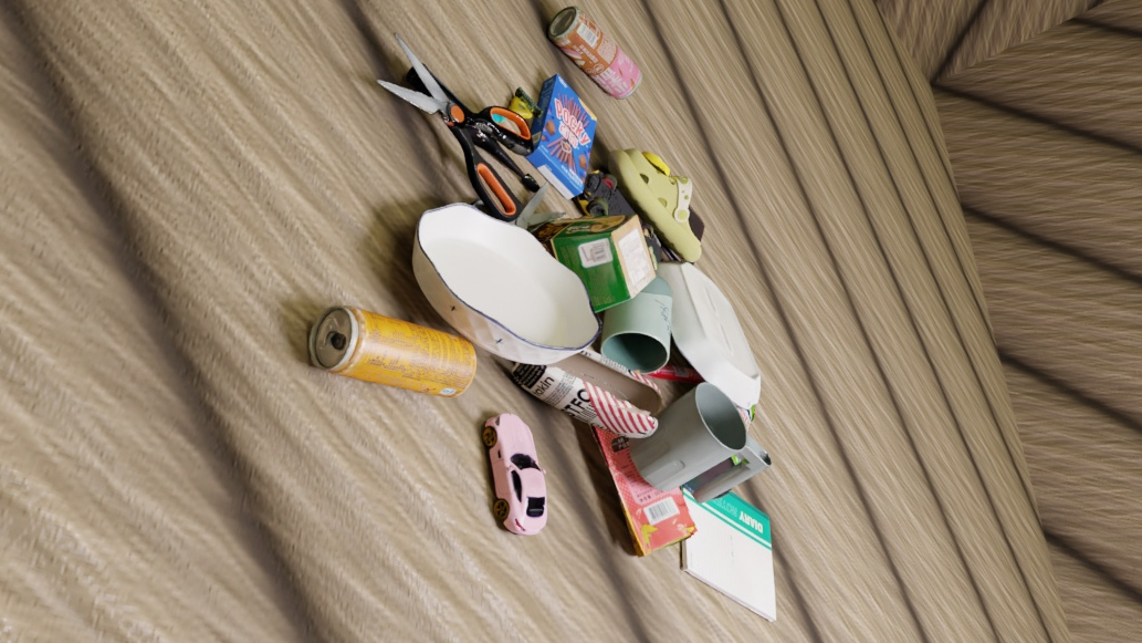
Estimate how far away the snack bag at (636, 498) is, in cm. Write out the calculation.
Edges: (597, 427), (648, 555)
True size parallel to the image plane ≈ 15.5 cm
Size in pixels = √((648 - 597)² + (555 - 427)²) = 138 px
Focal length ≈ 1010 px
Depth = focal length × true size / size in pixels = 1010 × 15.5 / 138 = 113.4 cm
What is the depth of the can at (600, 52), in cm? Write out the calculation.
Edges: (556, 13), (634, 91)
True size parallel to the image plane ≈ 15.3 cm
Size in pixels = √((634 - 556)² + (91 - 13)²) = 110 px
Depth = focal length × true size / size in pixels = 1010 × 15.3 / 110 = 140.5 cm
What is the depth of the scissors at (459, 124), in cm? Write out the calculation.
Edges: (394, 35), (531, 200)
True size parallel to the image plane ≈ 22.9 cm
Size in pixels = √((531 - 394)² + (200 - 35)²) = 214 px
Depth = focal length × true size / size in pixels = 1010 × 22.9 / 214 = 108.1 cm
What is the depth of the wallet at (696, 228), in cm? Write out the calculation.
Edges: (655, 254), (705, 227)
True size parallel to the image plane ≈ 8.4 cm
Size in pixels = √((705 - 655)² + (254 - 227)²) = 57 px
Depth = focal length × true size / size in pixels = 1010 × 8.4 / 57 = 148.8 cm
